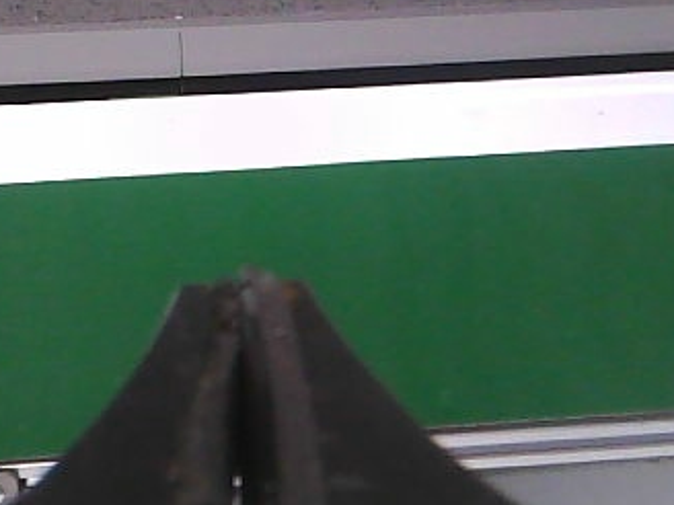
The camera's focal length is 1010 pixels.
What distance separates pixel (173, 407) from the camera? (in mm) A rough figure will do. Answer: About 90 mm.
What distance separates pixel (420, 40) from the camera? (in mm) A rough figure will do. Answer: About 623 mm.
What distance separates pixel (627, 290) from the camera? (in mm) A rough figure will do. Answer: About 409 mm.
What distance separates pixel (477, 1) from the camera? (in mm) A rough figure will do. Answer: About 598 mm.
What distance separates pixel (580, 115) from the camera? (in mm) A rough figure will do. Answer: About 619 mm.
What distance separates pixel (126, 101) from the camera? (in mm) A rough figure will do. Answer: About 610 mm.
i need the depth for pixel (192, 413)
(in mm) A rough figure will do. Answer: About 88 mm.
